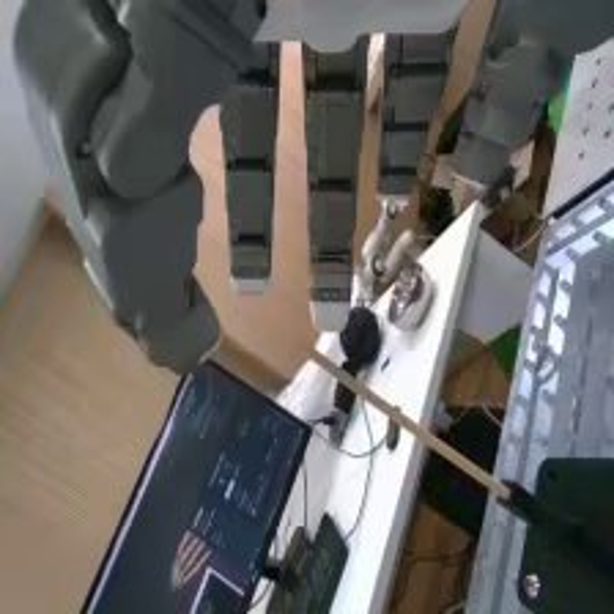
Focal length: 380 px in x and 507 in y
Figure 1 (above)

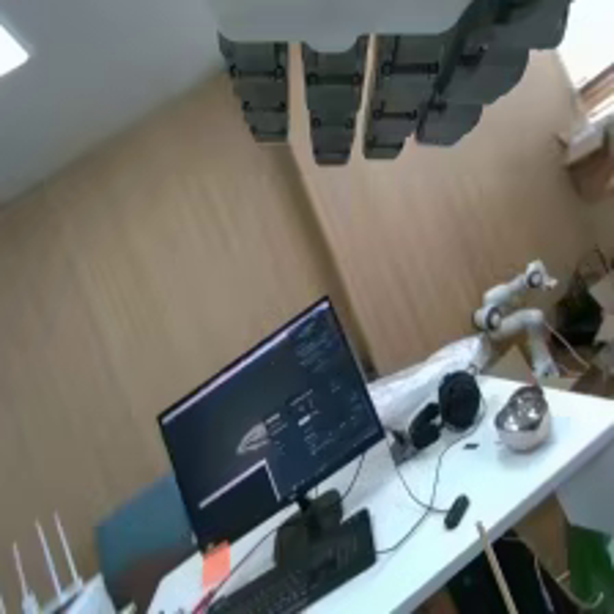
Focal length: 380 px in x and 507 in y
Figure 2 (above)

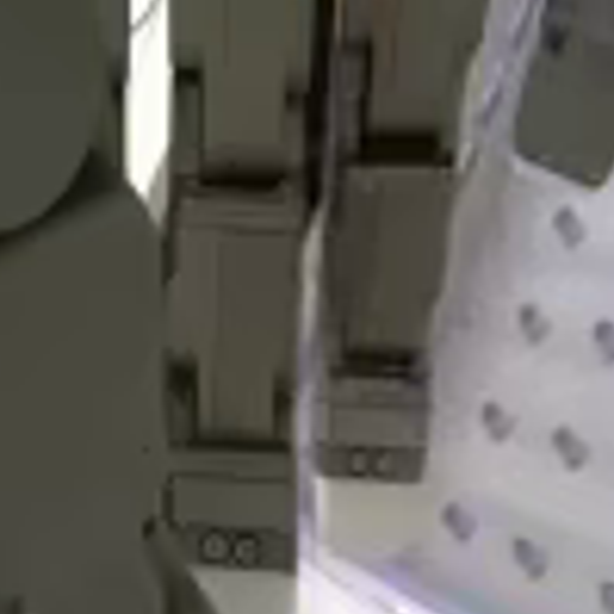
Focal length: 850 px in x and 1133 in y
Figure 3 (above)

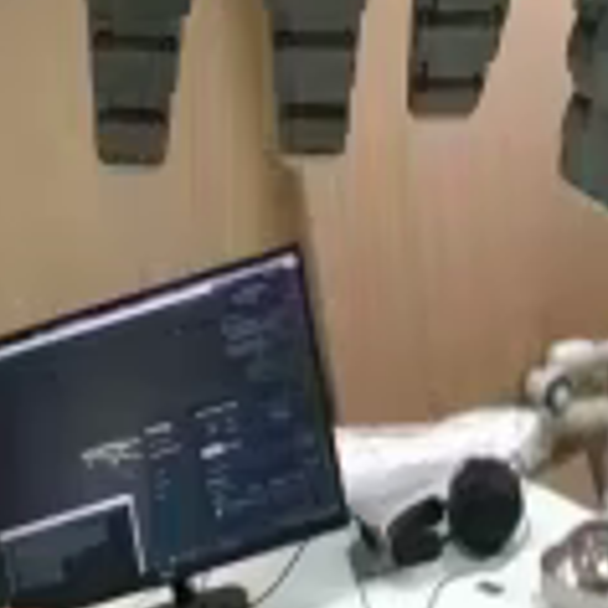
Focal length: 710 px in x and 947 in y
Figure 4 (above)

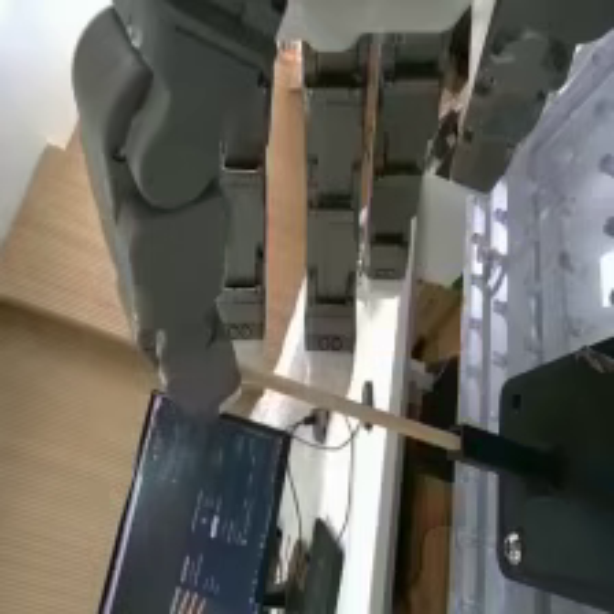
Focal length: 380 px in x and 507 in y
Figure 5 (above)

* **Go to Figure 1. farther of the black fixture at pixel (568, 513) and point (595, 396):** point (595, 396)
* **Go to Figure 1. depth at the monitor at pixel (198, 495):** 0.854 m
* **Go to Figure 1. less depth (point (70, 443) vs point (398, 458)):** point (398, 458)
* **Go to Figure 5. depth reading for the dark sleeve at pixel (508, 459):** 0.152 m
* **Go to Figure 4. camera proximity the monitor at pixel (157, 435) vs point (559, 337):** the monitor at pixel (157, 435)
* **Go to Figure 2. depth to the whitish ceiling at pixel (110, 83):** 2.375 m
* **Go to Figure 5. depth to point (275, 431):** 0.830 m
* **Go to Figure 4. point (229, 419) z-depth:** 1.034 m
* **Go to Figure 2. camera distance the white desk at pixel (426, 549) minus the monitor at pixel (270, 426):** -0.314 m
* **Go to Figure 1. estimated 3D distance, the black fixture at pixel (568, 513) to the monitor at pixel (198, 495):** 0.797 m
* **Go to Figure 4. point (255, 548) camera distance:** 1.018 m
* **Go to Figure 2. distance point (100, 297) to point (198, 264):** 0.714 m
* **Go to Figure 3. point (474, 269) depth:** 0.290 m
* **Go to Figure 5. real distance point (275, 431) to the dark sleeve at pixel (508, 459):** 0.715 m
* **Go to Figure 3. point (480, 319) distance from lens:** 0.280 m
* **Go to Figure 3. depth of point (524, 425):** 0.253 m
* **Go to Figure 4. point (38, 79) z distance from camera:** 2.630 m
